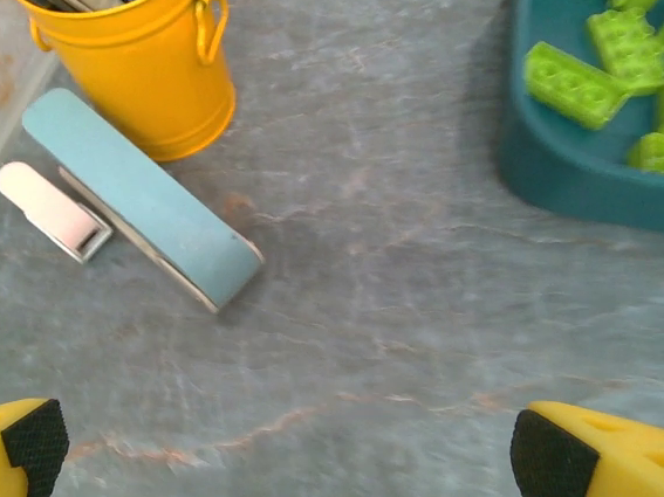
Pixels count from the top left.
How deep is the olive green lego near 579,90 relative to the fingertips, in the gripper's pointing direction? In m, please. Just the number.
0.237
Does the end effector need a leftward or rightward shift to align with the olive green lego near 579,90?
right
